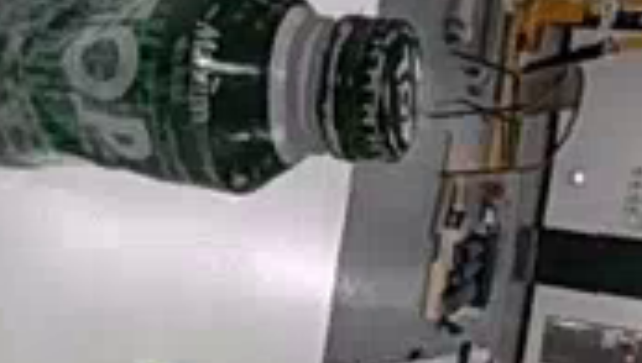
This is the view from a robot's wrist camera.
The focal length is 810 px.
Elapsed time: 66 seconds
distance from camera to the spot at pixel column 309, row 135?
I'd say 20.9 centimetres.
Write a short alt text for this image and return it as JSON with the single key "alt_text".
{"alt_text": "Blurry close-up of a dark green bottle with a black cap, beside wires and small parts on a grey surface"}
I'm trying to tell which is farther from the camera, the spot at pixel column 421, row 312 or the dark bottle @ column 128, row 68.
The spot at pixel column 421, row 312 is further away.
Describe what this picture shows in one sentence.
A dark green bottle with a black cap lies sideways across the upper left of the view, with a grey surface, thin wires and what look like electronic parts to its right.
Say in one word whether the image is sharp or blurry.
Blurry
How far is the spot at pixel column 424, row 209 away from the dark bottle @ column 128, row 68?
approx 453.2 centimetres
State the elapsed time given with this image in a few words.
66 seconds
